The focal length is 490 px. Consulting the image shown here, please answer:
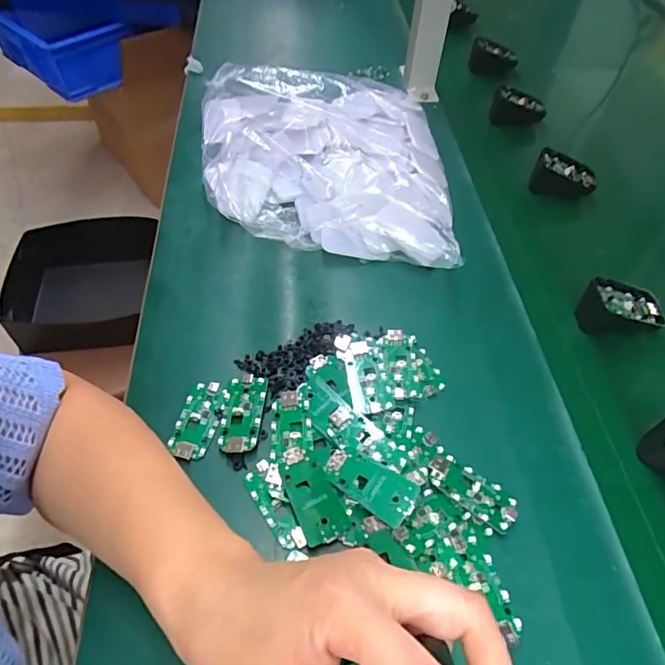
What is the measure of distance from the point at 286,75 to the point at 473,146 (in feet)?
0.997

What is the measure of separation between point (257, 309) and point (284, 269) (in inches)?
1.99

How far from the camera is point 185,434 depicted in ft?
1.209

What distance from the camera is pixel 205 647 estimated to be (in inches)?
7.50

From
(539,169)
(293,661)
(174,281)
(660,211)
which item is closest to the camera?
(293,661)

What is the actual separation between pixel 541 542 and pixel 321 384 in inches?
7.35

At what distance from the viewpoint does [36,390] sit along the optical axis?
0.929 feet

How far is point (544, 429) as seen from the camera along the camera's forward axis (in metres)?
0.383

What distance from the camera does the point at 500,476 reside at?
356mm

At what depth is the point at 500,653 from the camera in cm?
18.2

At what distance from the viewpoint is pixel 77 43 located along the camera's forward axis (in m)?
1.295

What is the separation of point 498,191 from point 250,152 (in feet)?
1.419

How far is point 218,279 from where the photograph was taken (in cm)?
46.9

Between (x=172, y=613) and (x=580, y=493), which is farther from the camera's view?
(x=580, y=493)

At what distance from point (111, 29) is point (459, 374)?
142.2 cm

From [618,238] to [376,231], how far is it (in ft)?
2.598

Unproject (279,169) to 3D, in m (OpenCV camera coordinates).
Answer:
(-0.056, -0.171, 0.513)

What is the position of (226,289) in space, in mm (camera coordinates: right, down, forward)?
(-100, -41, 462)

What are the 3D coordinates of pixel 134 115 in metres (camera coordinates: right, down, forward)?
(-0.564, -0.618, 1.385)

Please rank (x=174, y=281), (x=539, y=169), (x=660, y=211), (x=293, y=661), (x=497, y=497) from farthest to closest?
(x=660, y=211)
(x=539, y=169)
(x=174, y=281)
(x=497, y=497)
(x=293, y=661)

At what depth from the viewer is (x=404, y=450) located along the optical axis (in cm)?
35.3

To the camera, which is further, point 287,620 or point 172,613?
point 172,613

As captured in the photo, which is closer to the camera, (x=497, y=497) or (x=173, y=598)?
(x=173, y=598)
